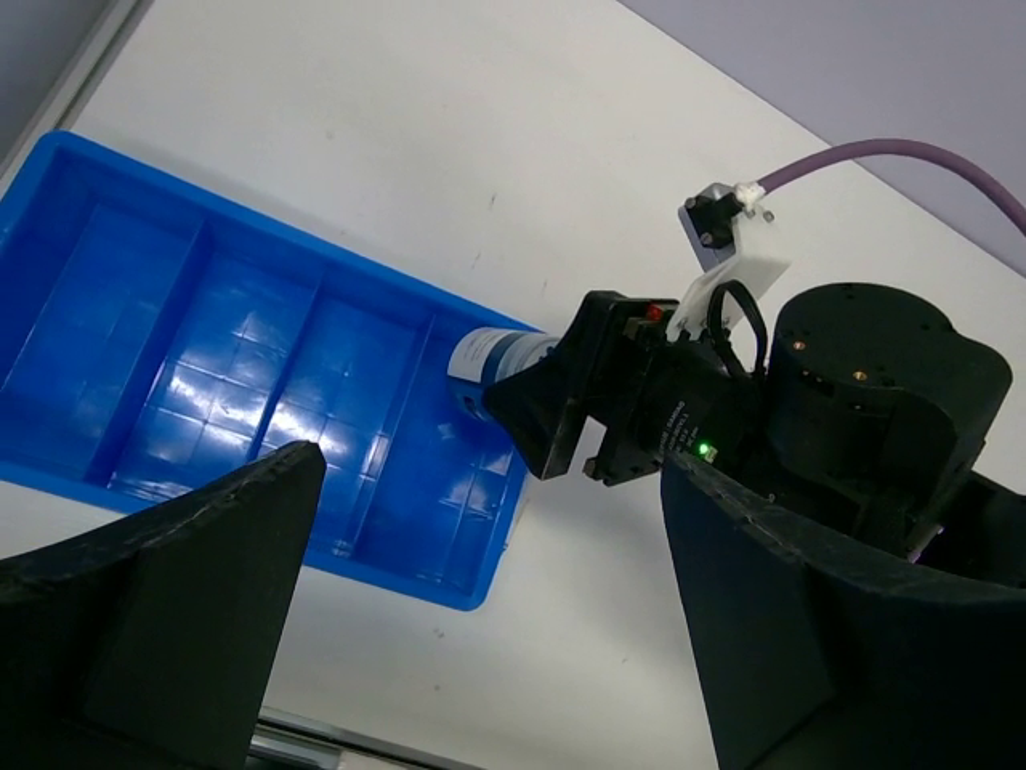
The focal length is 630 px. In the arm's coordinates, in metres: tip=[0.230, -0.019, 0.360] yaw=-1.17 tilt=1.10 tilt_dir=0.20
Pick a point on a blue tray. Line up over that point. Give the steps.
Blue tray: at (186, 336)
Spot straight below the gripper: (337, 491)
Offset right in the picture: about -0.112 m
Offset up in the picture: about 0.108 m
Picture right, in the arm's axes = (cos(yaw), sin(yaw)) = (cos(-1.17), sin(-1.17)) = (0.390, -0.921)
Picture up, in the arm's axes = (-sin(yaw), cos(yaw)) = (0.921, 0.390)
Move = offset right * picture right + offset up * picture up = -0.112 * (0.390, -0.921) + 0.108 * (0.921, 0.390) = (0.056, 0.145) m
Target = tip + move = (0.230, -0.019) + (0.056, 0.145) = (0.286, 0.126) m
Distance to move = sqrt(0.056^2 + 0.145^2) = 0.155 m
Lined up already (within 0.02 m)? 0.155 >= 0.02, so no
